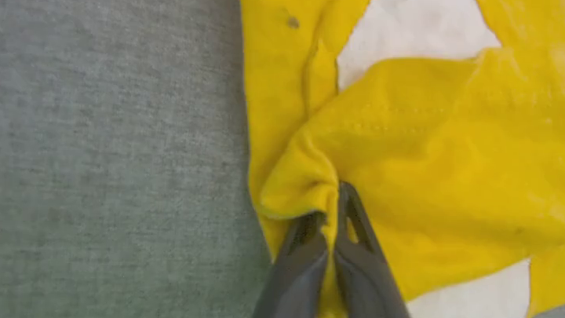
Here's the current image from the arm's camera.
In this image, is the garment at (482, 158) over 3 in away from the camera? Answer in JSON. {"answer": true}
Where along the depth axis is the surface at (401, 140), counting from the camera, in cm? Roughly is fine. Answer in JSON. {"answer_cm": 10}
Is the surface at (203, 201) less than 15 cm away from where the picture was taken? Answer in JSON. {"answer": true}
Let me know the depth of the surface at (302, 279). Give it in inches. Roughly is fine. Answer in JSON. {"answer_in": 3}
